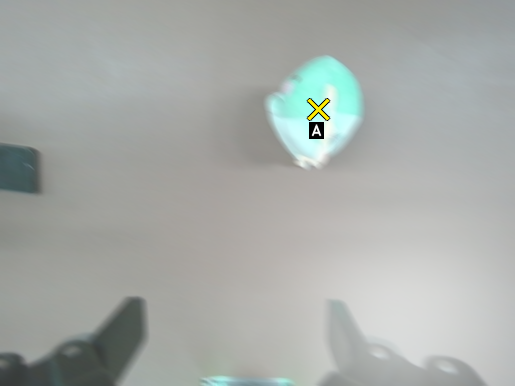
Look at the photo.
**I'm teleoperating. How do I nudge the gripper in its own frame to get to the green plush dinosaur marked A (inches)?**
right 3.3, then up 5.4, then forward 8.9

